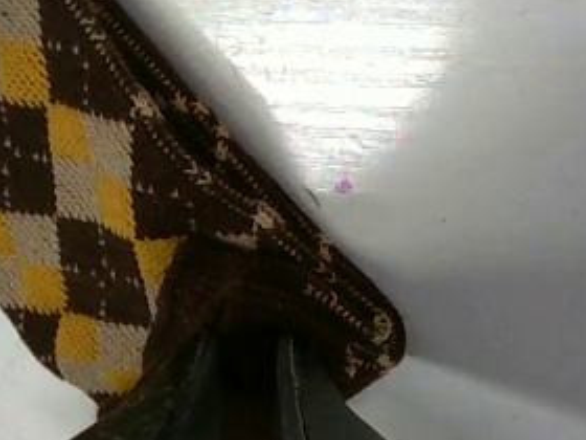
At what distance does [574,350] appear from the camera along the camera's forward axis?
0.132 m

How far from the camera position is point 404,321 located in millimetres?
145

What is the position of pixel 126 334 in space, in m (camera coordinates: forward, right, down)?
(0.166, -0.034, 0.023)

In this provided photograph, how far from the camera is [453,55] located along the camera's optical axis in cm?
11.9

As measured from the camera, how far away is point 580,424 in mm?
138

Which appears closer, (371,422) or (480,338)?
(480,338)

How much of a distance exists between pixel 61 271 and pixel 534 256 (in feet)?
0.306

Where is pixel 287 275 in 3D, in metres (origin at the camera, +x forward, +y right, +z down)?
(0.142, -0.001, 0.010)

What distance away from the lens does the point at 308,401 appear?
0.350 feet

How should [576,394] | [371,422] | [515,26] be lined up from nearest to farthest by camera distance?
[515,26], [576,394], [371,422]

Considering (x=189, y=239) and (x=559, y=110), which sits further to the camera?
(x=189, y=239)

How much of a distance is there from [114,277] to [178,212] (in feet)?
0.082

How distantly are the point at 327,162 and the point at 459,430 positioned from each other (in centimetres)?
5.6

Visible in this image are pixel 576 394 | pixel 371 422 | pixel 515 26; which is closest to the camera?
pixel 515 26

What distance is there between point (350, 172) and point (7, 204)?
7.3 centimetres

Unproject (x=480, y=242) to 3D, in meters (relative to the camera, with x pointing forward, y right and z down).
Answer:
(0.131, 0.030, 0.004)

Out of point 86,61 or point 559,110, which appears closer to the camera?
point 559,110

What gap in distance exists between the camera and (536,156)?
120mm

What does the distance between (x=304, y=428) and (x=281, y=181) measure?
56 millimetres

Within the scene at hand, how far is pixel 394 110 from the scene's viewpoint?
12.7 cm

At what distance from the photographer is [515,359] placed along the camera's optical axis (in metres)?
0.138

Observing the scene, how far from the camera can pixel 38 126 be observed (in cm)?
15.0
